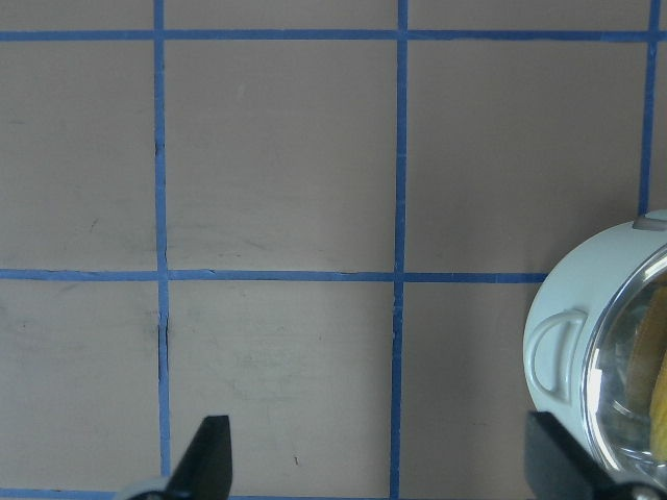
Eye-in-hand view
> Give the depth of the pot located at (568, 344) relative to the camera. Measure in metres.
Measured from the camera, the pot located at (568, 344) is 0.370 metres away.
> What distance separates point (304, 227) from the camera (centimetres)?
The camera is separated from point (304, 227) by 48.4 centimetres.
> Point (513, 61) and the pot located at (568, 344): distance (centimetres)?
The Euclidean distance from point (513, 61) to the pot located at (568, 344) measures 27.4 centimetres.
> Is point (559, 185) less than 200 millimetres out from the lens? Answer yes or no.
no
